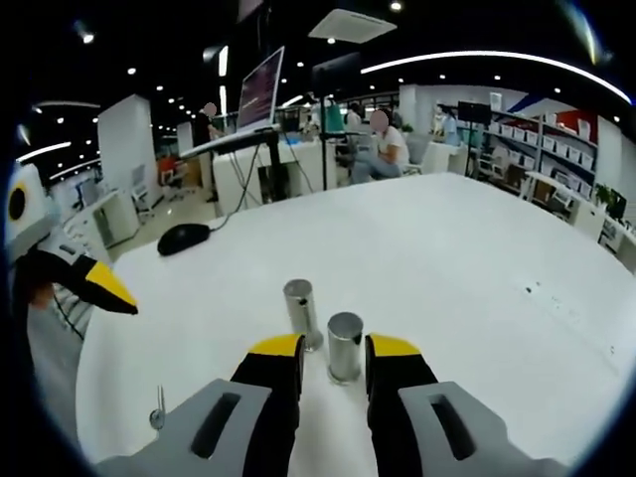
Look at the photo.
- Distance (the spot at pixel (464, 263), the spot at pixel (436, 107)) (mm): 5649
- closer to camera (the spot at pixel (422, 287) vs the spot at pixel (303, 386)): spot at pixel (303, 386)
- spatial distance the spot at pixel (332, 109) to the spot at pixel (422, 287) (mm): 1704
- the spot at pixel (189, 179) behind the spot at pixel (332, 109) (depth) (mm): 2103
